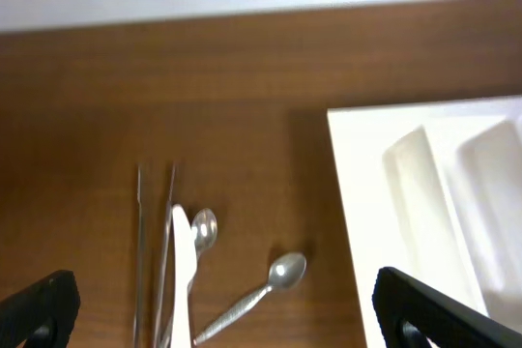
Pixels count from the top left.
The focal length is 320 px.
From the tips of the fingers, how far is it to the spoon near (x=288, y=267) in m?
0.222

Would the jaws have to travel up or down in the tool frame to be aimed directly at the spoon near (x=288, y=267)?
down

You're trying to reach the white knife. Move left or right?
left

